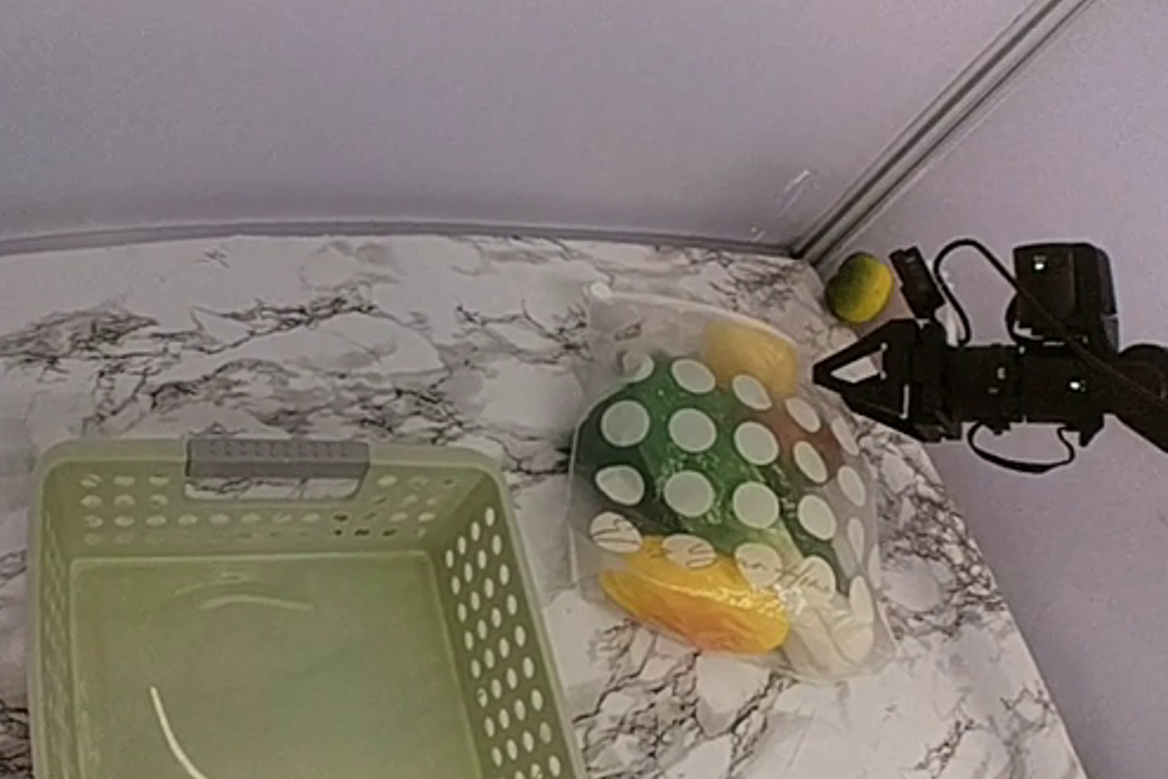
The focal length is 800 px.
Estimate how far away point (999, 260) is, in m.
0.702
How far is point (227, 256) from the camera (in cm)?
44.7
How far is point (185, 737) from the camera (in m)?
0.311
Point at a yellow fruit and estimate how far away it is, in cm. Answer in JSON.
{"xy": [706, 607], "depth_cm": 43.5}
